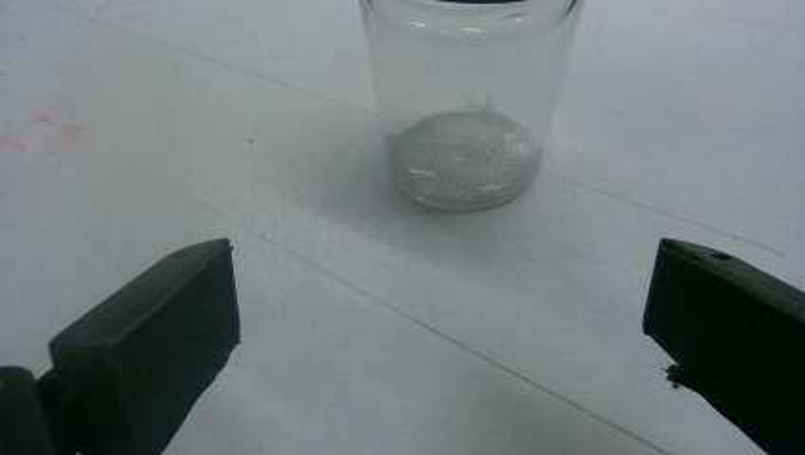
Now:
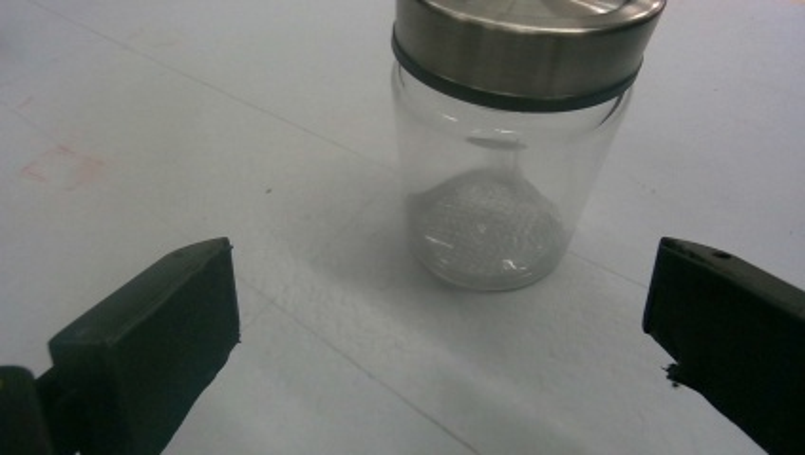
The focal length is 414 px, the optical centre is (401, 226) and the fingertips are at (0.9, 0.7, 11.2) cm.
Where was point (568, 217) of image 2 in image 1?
[537, 135]
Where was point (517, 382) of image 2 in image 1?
[499, 285]
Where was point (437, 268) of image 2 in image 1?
[419, 194]
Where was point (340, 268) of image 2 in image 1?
[326, 202]
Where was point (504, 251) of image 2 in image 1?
[480, 174]
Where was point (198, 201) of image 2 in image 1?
[182, 156]
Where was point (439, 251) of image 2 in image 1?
[421, 180]
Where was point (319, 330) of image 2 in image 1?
[309, 257]
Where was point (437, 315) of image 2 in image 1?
[421, 236]
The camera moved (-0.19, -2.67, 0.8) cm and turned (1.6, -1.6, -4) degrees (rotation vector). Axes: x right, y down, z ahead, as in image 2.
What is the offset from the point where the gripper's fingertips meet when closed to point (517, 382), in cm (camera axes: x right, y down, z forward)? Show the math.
Match in image 1: (499, 285)
Lens distortion: small
Without the rotation = (499, 285) rotated by (-1.6, 1.6, 4) degrees = (507, 304)
Shift in y = 304 - 382 = -78 px
Pixels from centre = 304 - 226 = 78 px
Depth = (focal length · move down - pixels from centre · move ahead) / shift = (414 · (-2.67) - 78 · 0.8) / (-78) = (-1105.38 - 62.4) / (-78) = -1167.78 / (-78) = 15.0 cm
Right of the camera = (x - centre x) · depth / focal length = (517 - 401) · 15.0 / 414 = 4.2 cm
Down from the camera = (y - centre y) · depth / focal length = (382 - 226) · 15.0 / 414 = 5.7 cm
From the fingertips = (right, down, depth) - fingertips = (4.2, 5.7, 15.0) - (0.9, 0.7, 11.2) = (3.3, 5.0, 3.8) cm
Between the fingers? no
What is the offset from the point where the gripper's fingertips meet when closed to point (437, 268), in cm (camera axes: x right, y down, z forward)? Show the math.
Match in image 1: (419, 194)
Lens distortion: small
Without the rotation = (419, 194) rotated by (-1.6, 1.6, 4) degrees = (432, 207)
Shift in y = 207 - 268 = -61 px
Pixels from centre = 207 - 226 = -19 px
Depth = (focal length · move down - pixels from centre · move ahead) / shift = (414 · (-2.67) - (-19) · 0.8) / (-61) = (-1105.38 - (-15.2)) / (-61) = -1090.18 / (-61) = 17.9 cm
Right of the camera = (x - centre x) · depth / focal length = (437 - 401) · 17.9 / 414 = 1.6 cm
Down from the camera = (y - centre y) · depth / focal length = (268 - 226) · 17.9 / 414 = 1.8 cm
From the fingertips = (right, down, depth) - fingertips = (1.6, 1.8, 17.9) - (0.9, 0.7, 11.2) = (0.7, 1.1, 6.7) cm
Between the fingers? no
